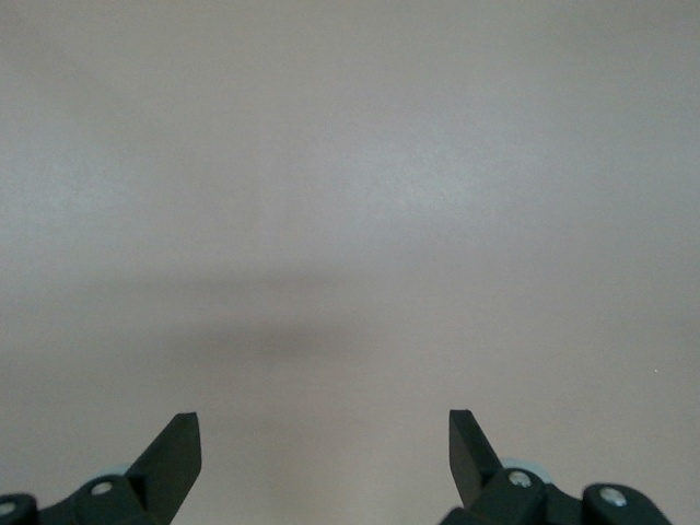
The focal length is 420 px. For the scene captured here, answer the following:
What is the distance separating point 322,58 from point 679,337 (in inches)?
25.47

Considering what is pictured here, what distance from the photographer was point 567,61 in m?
0.571

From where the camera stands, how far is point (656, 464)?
62.9 centimetres

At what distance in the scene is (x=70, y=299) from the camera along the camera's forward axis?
0.611 metres

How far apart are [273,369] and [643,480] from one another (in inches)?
22.83

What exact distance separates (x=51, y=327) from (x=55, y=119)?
0.976 ft

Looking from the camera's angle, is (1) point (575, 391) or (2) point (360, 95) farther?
(1) point (575, 391)

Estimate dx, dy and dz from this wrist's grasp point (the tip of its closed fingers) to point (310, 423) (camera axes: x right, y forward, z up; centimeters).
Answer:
(-5.2, 46.3, -17.7)

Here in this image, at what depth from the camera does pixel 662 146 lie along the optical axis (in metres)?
0.582

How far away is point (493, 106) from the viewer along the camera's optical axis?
22.78 inches

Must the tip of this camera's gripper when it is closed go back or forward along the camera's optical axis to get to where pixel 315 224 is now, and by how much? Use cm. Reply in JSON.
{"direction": "forward", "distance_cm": 43.4}

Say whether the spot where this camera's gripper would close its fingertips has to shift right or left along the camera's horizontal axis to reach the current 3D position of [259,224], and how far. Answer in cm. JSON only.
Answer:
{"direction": "left", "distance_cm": 12.0}

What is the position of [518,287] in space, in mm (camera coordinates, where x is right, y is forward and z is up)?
(238, 604, -33)

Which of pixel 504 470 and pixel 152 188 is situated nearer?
pixel 504 470

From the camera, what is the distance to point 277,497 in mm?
638

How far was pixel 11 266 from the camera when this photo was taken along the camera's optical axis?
606 mm

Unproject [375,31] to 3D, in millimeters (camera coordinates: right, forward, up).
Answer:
(31, 570, 316)

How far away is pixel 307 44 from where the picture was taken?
573 millimetres

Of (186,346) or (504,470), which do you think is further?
(186,346)

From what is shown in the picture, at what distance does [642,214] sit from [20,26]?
899mm

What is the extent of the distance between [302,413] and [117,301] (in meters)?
0.316

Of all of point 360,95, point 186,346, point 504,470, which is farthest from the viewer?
point 186,346

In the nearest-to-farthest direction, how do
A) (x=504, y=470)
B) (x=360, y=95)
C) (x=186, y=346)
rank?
(x=504, y=470) → (x=360, y=95) → (x=186, y=346)

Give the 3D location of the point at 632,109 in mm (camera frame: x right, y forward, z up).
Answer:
(386, 577, 213)

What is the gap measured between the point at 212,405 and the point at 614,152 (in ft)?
2.228

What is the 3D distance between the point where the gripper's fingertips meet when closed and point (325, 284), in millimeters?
445

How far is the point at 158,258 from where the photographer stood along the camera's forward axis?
1.984 feet
